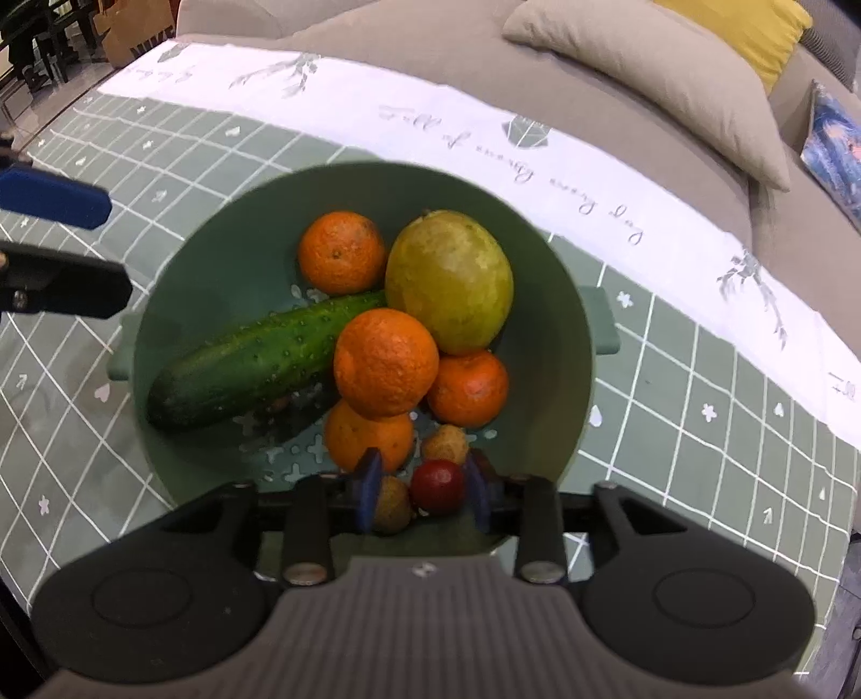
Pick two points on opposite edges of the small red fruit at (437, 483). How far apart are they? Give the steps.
Real size ~ 2.5 cm
Edges: (437, 459), (437, 515)
Size in pixels = 515 - 459 = 56 px
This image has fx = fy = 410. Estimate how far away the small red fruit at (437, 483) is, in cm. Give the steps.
Depth = focal length * real size / size in pixels = 410 * 2.5 / 56 = 18.3 cm
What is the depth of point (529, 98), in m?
0.373
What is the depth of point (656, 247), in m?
0.301
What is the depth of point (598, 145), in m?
0.353
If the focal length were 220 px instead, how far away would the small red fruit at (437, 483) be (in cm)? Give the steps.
Depth = focal length * real size / size in pixels = 220 * 2.5 / 56 = 9.8 cm
